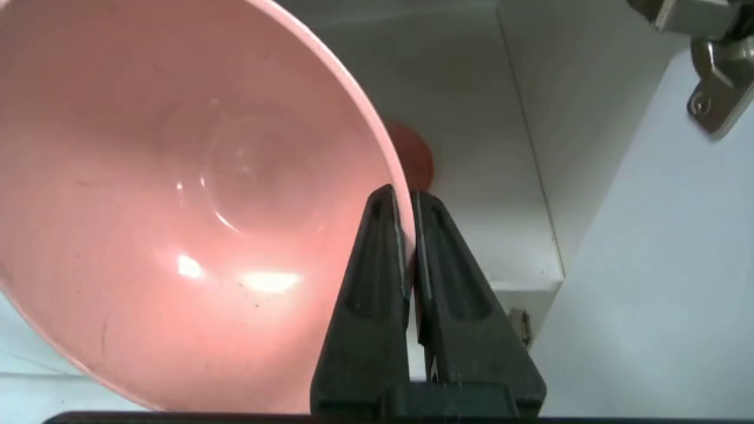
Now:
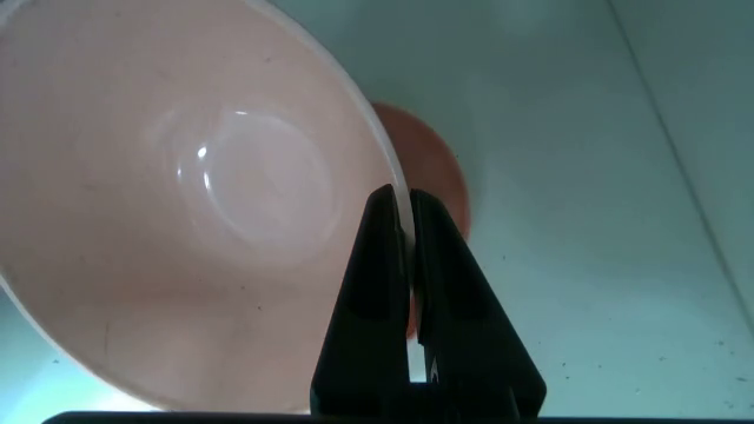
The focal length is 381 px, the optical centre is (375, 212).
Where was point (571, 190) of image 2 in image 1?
[484, 166]
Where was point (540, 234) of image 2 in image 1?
[467, 183]
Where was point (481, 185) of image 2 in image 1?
[443, 163]
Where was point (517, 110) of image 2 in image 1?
[464, 132]
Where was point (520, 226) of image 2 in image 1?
[459, 179]
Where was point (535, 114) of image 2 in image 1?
[472, 134]
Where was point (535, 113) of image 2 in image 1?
[472, 134]
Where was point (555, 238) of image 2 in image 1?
[474, 184]
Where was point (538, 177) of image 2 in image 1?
[470, 160]
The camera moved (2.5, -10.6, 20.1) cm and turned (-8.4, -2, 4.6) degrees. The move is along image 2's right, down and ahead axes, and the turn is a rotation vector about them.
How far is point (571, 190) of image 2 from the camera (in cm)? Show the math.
Same point in image 1: (484, 166)
Lens distortion: small
Corrected for the turn = (484, 166) rotated by (8.4, 2, -4.6) degrees = (496, 97)
Disparity in y = 97 - 190 = -93 px
Pixels from centre = 97 - 212 = -115 px
Depth = (focal length × move down - pixels from centre × move ahead) / disparity = (381 × (-10.6) - (-115) × 20.1) / (-93) = (-4038.6 - (-2311.5)) / (-93) = -1727.1 / (-93) = 18.6 cm
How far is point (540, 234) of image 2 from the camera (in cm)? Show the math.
Same point in image 1: (467, 183)
Lens distortion: small
Corrected for the turn = (467, 183) rotated by (8.4, 2, -4.6) degrees = (479, 117)
Disparity in y = 117 - 234 = -117 px
Pixels from centre = 117 - 212 = -95 px
Depth = (focal length × move down - pixels from centre × move ahead) / disparity = (381 × (-10.6) - (-95) × 20.1) / (-117) = (-4038.6 - (-1909.5)) / (-117) = -2129.1 / (-117) = 18.2 cm
